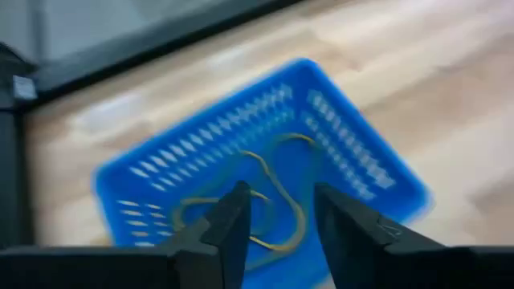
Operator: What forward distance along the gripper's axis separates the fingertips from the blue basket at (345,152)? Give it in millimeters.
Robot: 67 mm
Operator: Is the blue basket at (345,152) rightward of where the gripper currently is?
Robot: yes
